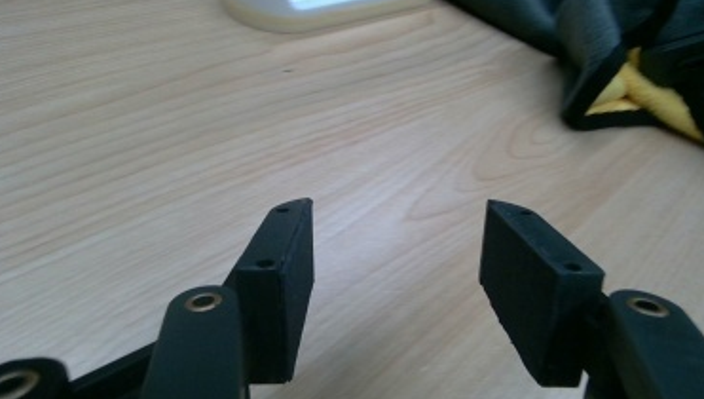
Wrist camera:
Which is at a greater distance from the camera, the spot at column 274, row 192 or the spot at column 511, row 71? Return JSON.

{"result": "spot at column 511, row 71"}

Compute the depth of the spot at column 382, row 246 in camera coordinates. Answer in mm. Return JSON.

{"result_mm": 157}

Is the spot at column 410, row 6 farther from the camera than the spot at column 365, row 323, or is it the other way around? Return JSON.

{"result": "spot at column 410, row 6"}

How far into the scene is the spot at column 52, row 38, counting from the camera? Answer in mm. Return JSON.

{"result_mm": 202}

